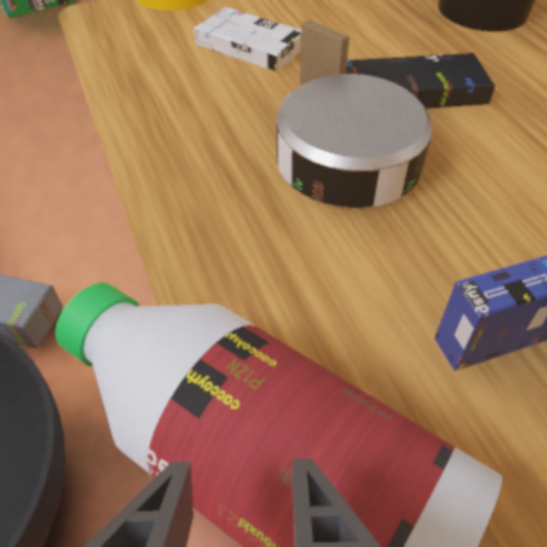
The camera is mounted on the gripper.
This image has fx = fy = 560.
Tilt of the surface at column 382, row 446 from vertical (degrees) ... 76
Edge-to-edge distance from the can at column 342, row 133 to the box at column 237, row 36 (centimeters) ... 6
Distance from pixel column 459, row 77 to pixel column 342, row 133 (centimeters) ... 12
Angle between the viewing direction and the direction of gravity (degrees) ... 40
